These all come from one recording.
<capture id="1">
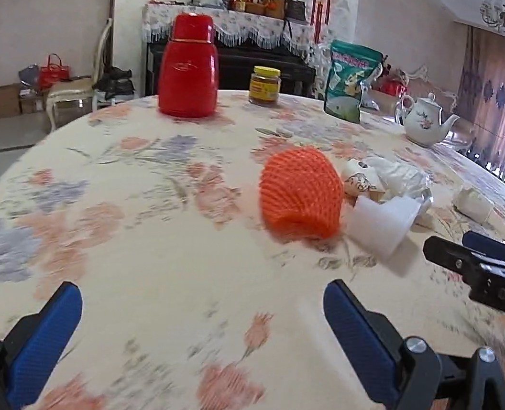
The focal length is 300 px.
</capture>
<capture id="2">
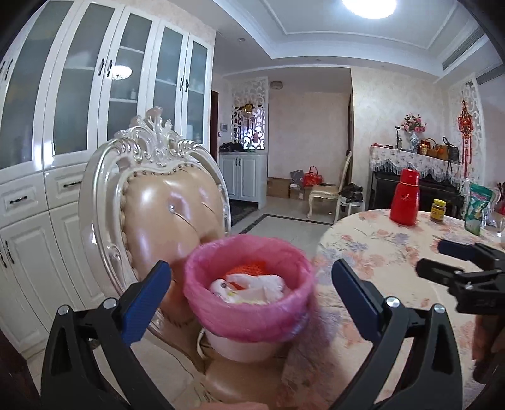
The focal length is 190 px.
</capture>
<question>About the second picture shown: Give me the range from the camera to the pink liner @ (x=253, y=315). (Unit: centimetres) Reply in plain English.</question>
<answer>Estimated at 23.9cm.</answer>
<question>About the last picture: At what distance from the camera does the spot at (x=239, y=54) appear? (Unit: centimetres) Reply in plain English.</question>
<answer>It's 220.5cm away.</answer>
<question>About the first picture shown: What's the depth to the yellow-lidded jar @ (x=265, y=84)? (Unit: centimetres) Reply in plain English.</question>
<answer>78.2cm, roughly.</answer>
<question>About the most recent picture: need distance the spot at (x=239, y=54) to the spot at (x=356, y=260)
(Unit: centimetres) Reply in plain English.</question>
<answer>301.4cm</answer>
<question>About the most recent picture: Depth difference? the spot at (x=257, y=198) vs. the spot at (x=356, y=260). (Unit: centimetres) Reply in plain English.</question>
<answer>Around 297.1cm, I think.</answer>
